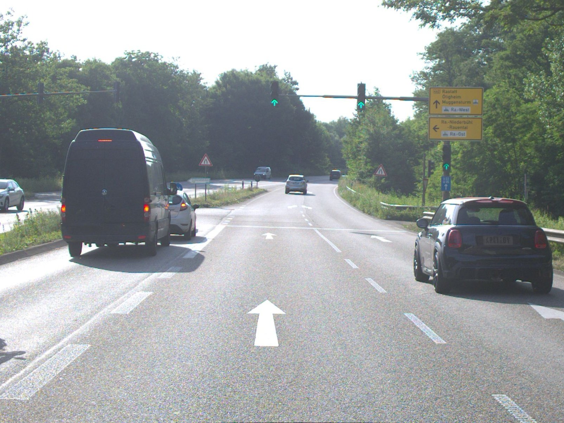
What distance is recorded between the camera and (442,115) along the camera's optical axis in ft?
169

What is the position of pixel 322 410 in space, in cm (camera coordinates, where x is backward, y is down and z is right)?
(-851, 139, 29)

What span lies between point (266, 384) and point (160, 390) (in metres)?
0.85

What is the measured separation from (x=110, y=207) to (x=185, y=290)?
831cm

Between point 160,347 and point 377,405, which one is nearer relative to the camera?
point 377,405

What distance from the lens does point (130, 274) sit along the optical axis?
21.5 metres

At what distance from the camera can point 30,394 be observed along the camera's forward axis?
9.13 meters

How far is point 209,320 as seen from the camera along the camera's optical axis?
1420 cm

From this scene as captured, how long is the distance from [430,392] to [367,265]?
15300 millimetres

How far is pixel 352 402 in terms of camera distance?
887 centimetres

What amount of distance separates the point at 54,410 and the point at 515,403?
3341 mm

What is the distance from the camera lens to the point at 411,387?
959cm

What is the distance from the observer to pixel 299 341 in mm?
12367

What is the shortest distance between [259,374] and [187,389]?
3.10 ft

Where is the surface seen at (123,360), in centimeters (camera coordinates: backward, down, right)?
(-1081, 132, -142)

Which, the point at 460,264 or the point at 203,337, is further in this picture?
the point at 460,264

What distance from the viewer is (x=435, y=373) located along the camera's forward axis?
10312 mm

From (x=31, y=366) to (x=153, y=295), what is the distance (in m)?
6.78

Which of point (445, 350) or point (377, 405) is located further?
point (445, 350)

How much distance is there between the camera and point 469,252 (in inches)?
664

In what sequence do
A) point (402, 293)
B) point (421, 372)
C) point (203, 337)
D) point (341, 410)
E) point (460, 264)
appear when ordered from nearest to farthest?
point (341, 410) < point (421, 372) < point (203, 337) < point (460, 264) < point (402, 293)

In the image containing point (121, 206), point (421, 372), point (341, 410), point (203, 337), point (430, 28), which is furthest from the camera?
point (430, 28)

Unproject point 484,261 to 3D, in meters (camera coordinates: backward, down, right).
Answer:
(-16.68, 0.68, 2.80)
